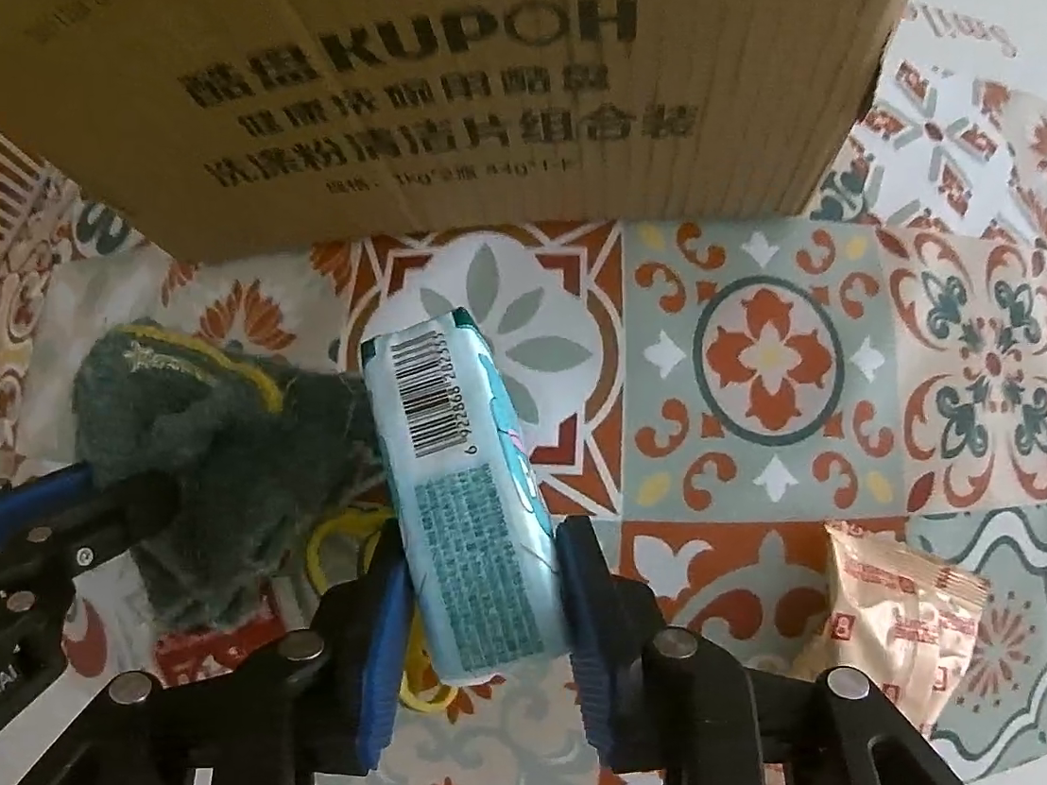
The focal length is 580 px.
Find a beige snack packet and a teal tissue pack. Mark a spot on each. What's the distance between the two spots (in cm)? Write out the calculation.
Beige snack packet: at (902, 614), depth: about 11.7 cm
Teal tissue pack: at (477, 528), depth: about 10.2 cm
Difference across the image: about 11.8 cm
Depth difference = 11.7 - 10.2 = 1.5 cm
Total distance = sqrt(difference across the image^2 + depth difference^2) = sqrt(11.8^2 + 1.5^2) = 11.9 cm
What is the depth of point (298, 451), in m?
0.146
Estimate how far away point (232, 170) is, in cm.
14.8
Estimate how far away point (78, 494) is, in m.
0.124
